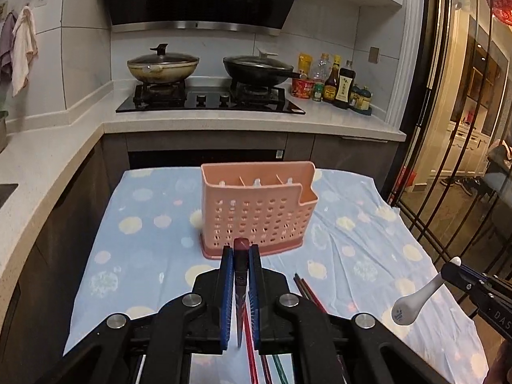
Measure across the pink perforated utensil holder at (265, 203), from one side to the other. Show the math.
Actual size ≈ 14.7 cm
Edges: (257, 162), (259, 251)
Size in the image = √((259 − 257)² + (251 − 162)²) = 89 px
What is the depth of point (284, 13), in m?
1.007
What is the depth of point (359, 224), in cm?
50.8
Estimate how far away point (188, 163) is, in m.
0.899
